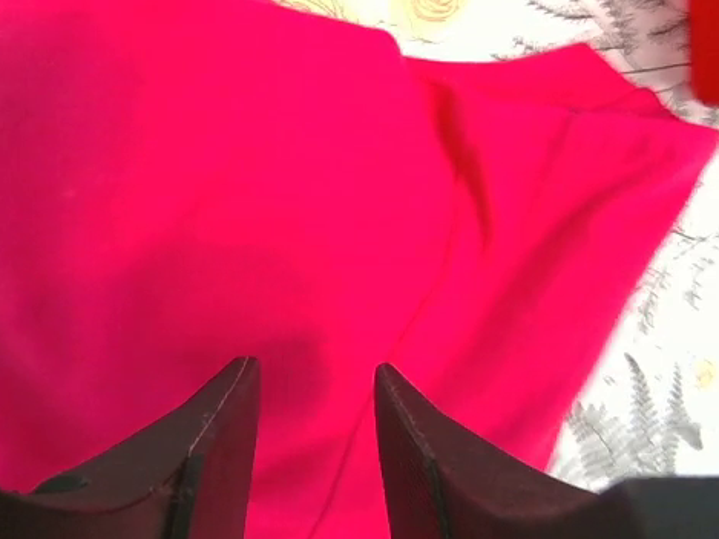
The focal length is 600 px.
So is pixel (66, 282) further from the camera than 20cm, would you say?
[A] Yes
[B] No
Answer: [B]
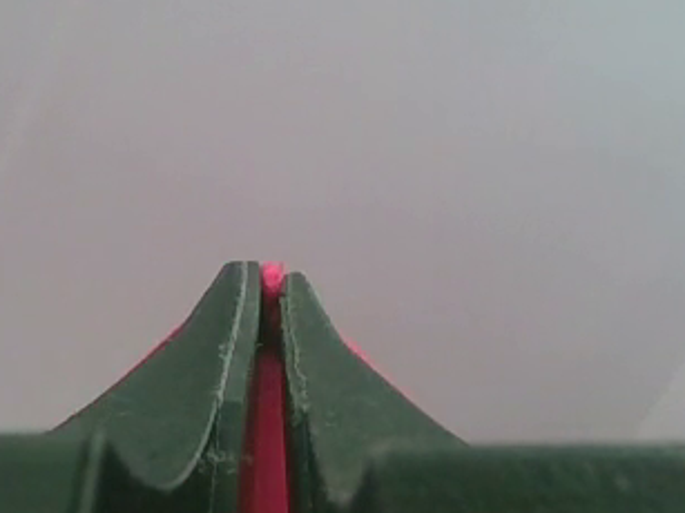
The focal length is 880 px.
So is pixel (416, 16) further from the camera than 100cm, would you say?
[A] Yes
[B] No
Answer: [B]
